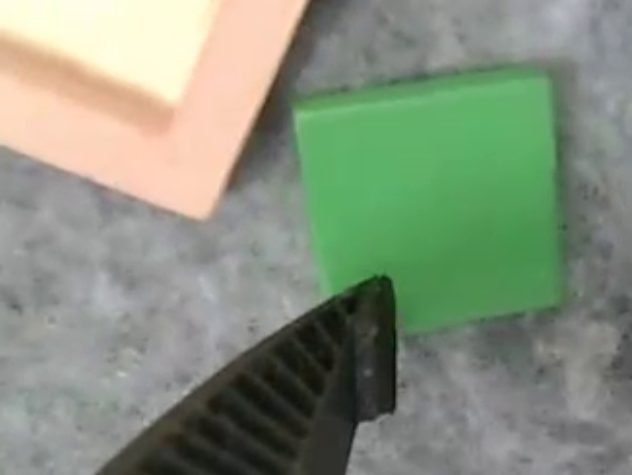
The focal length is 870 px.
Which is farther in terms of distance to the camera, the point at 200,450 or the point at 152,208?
the point at 152,208

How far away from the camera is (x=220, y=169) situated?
0.121m

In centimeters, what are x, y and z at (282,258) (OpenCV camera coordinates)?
(-0.5, 0.3, 13.5)

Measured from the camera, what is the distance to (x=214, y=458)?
0.309 feet

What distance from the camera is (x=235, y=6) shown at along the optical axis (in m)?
0.112

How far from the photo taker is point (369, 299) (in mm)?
120

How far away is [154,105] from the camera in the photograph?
4.82 inches

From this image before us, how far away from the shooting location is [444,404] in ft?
0.470

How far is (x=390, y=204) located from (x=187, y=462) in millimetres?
44

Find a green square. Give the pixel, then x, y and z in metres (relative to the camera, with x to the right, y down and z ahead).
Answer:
(431, 189), at (0.016, -0.007, 0.120)

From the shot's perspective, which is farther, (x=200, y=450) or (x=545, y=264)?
(x=545, y=264)

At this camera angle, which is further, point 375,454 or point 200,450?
point 375,454

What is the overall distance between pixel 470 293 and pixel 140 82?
0.179 ft

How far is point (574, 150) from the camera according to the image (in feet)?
0.410

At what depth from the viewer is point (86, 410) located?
0.482 feet

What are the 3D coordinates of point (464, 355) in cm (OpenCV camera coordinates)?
(2.4, 1.9, 13.9)

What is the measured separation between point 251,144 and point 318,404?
42 mm
